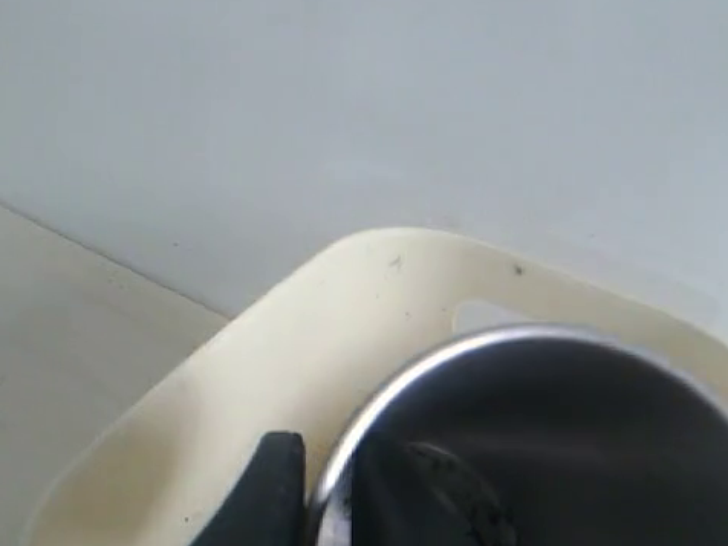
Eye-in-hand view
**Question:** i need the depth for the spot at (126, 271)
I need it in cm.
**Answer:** It's about 50.6 cm away.

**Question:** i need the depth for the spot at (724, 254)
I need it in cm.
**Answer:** It's about 33.5 cm away.

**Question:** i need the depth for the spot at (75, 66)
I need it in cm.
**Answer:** It's about 45.8 cm away.

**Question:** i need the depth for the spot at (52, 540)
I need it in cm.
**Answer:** It's about 17.9 cm away.

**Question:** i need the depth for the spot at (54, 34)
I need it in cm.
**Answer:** It's about 45.5 cm away.

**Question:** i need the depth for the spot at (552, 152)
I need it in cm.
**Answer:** It's about 34.9 cm away.

